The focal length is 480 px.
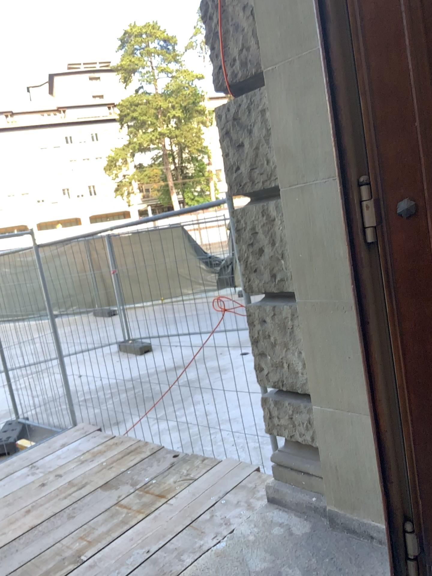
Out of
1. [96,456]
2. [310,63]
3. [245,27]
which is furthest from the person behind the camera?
[96,456]

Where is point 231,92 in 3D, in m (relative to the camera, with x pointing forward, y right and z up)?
(2.30, 0.08, 0.90)

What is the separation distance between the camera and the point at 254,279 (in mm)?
2467

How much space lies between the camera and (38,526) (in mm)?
2809

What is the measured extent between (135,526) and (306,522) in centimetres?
93

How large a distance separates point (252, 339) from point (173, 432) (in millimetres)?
2380

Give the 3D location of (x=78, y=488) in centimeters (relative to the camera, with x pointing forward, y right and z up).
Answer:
(316, -89, -135)

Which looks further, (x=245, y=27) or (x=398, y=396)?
(x=245, y=27)

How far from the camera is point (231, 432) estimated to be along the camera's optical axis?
169 inches

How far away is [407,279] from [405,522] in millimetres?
960

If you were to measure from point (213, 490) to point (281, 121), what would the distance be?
2105mm

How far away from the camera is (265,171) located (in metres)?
2.30

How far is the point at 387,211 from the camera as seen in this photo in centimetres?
167

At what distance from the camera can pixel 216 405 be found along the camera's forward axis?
16.4 ft

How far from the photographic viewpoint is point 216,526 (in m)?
2.50

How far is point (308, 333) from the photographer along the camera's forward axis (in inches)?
88.3

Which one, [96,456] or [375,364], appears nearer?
[375,364]

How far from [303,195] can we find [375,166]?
17.9 inches

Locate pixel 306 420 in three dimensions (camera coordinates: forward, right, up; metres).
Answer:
(2.42, 0.46, -0.70)

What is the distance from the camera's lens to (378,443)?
2.01 m

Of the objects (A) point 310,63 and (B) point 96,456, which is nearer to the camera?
(A) point 310,63

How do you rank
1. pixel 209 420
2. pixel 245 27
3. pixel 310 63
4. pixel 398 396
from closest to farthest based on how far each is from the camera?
pixel 398 396
pixel 310 63
pixel 245 27
pixel 209 420

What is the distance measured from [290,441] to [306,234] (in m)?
1.12
